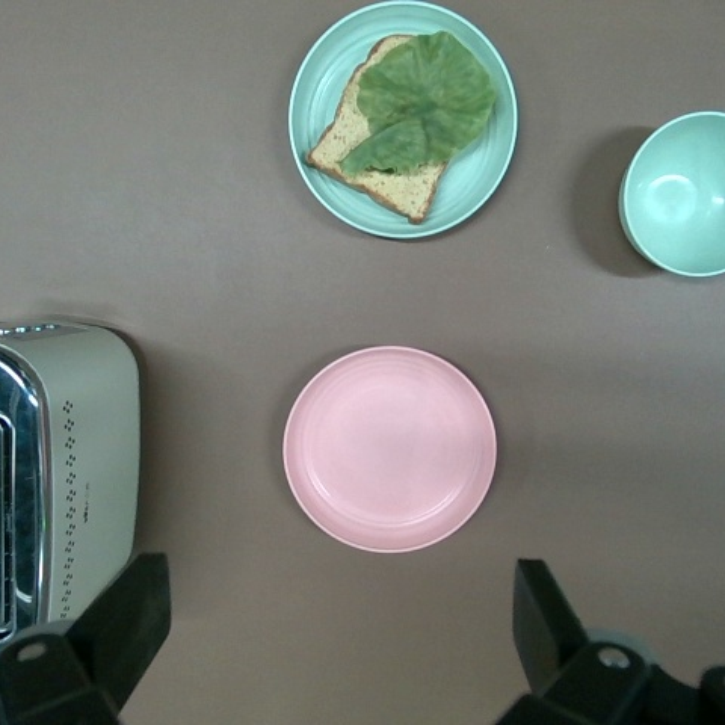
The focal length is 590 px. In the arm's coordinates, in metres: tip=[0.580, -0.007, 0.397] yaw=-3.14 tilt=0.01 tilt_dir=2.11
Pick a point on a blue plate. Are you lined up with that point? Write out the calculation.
Blue plate: pixel (473, 174)
Spot straight below the gripper: (367, 394)
Gap right in the image: about 0.100 m
Gap up in the image: about 0.201 m
Image right, in the arm's axes = (cos(yaw), sin(yaw)) = (cos(-3.14), sin(-3.14)) = (-1.000, -0.002)
Image up, in the arm's axes = (-sin(yaw), cos(yaw)) = (0.002, -1.000)
Move = gap right * image right + gap up * image up = 0.100 * (-1.000, -0.002) + 0.201 * (0.002, -1.000) = (-0.100, -0.201) m
Goal = tip + move = (0.580, -0.007) + (-0.100, -0.201) = (0.480, -0.208) m
Length of the move = sqrt((-0.100)^2 + (-0.201)^2) = 0.225 m
Lined up (within 0.02 m)? 0.225 >= 0.02, so no
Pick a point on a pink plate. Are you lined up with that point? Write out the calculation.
Pink plate: pixel (390, 437)
Spot straight below the gripper: (367, 394)
Gap right in the image: about 0.022 m
Gap up in the image: about -0.042 m
Image right, in the arm's axes = (cos(yaw), sin(yaw)) = (cos(-3.14), sin(-3.14)) = (-1.000, -0.002)
Image up, in the arm's axes = (-sin(yaw), cos(yaw)) = (0.002, -1.000)
Move = gap right * image right + gap up * image up = 0.022 * (-1.000, -0.002) + (-0.042) * (0.002, -1.000) = (-0.022, 0.042) m
Goal = tip + move = (0.580, -0.007) + (-0.022, 0.042) = (0.558, 0.035) m
Length of the move = sqrt((-0.022)^2 + 0.042^2) = 0.047 m
Lined up (within 0.02 m)? 0.047 >= 0.02, so no
